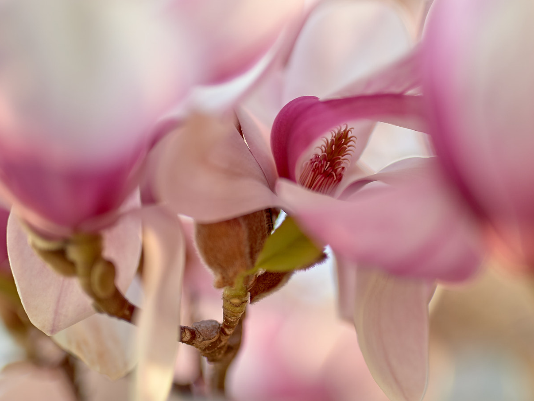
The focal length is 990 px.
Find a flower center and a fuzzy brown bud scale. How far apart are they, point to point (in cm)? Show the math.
Flower center: at (329, 161), depth ~ 26.6 cm
Fuzzy brown bud scale: at (233, 245), depth ~ 24.4 cm
Difference across the image ~ 3.1 cm
Depth difference = 26.6 - 24.4 = 2.2 cm
Distance = sqrt(difference across the image**2 + depth difference**2) = sqrt(3.1**2 + 2.2**2) = 3.8 cm
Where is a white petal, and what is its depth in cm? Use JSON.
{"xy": [160, 312], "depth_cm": 22.4}
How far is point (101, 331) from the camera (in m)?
0.29
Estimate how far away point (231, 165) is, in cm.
22.9
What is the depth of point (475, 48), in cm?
18.0
